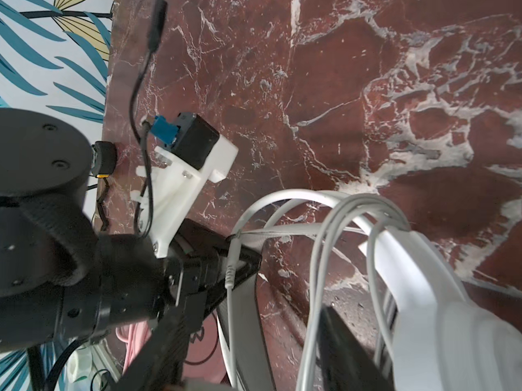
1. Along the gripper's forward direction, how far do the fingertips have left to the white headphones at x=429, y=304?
Roughly 1.8 centimeters.
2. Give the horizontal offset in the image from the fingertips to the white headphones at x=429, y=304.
Something like 7.9 centimeters right.
